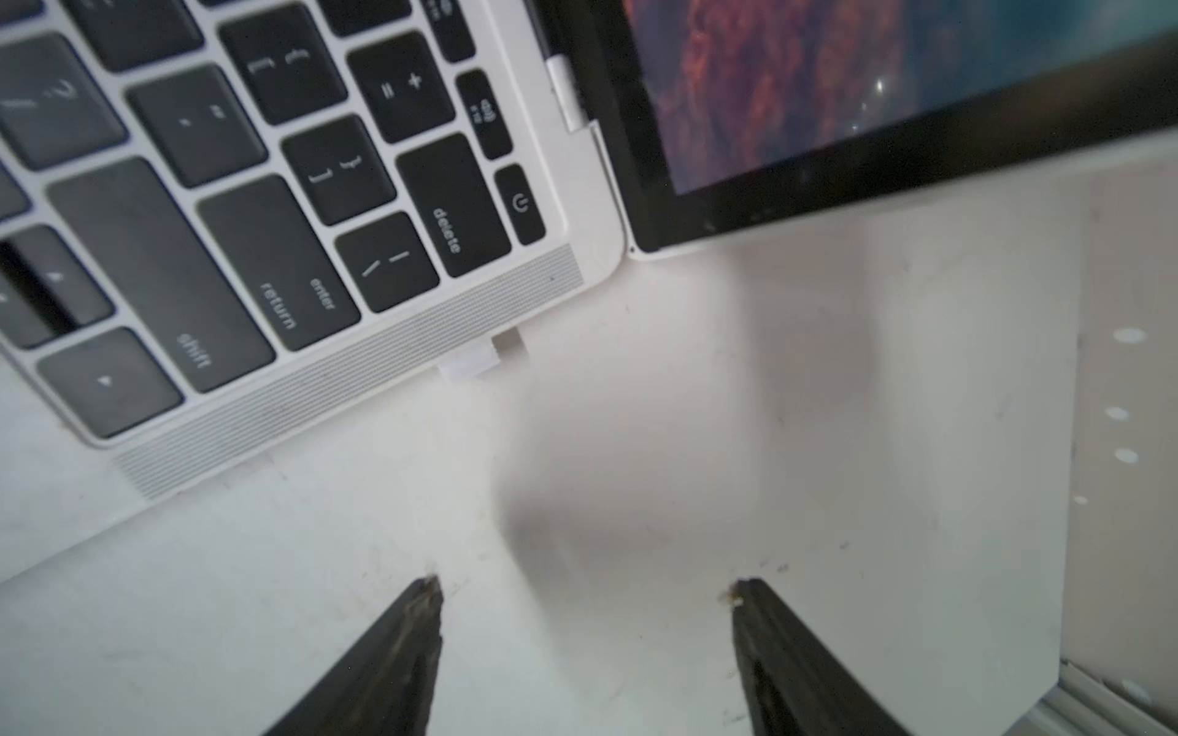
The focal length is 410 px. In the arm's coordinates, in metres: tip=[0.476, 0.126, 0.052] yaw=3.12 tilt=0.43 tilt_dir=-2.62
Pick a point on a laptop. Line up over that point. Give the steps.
Laptop: at (287, 210)
Where the gripper would land: (547, 506)
Offset right in the picture ≈ -0.057 m
Offset up in the picture ≈ 0.080 m
Picture right, in the arm's axes = (cos(yaw), sin(yaw)) = (cos(3.12), sin(3.12)) = (-1.000, 0.022)
Picture up, in the arm's axes = (-sin(yaw), cos(yaw)) = (-0.022, -1.000)
Move = offset right × picture right + offset up × picture up = -0.057 × (-1.000, 0.022) + 0.080 × (-0.022, -1.000) = (0.055, -0.081) m
Target = tip + move = (0.476, 0.126) + (0.055, -0.081) = (0.531, 0.045) m
Length of the move = √(0.055² + (-0.081)²) = 0.098 m
Lined up before moving (within 0.02 m)? 0.098 ≥ 0.02, so no
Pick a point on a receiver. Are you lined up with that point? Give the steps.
Receiver: at (474, 364)
Where the gripper would land: (547, 506)
Offset right in the picture ≈ -0.020 m
Offset up in the picture ≈ 0.046 m
Picture right, in the arm's axes = (cos(yaw), sin(yaw)) = (cos(3.12), sin(3.12)) = (-1.000, 0.022)
Picture up, in the arm's axes = (-sin(yaw), cos(yaw)) = (-0.022, -1.000)
Move = offset right × picture right + offset up × picture up = -0.020 × (-1.000, 0.022) + 0.046 × (-0.022, -1.000) = (0.019, -0.046) m
Target = tip + move = (0.476, 0.126) + (0.019, -0.046) = (0.495, 0.080) m
Length of the move = √(0.019² + (-0.046)²) = 0.050 m
Lined up (within 0.02 m)? 0.050 ≥ 0.02, so no
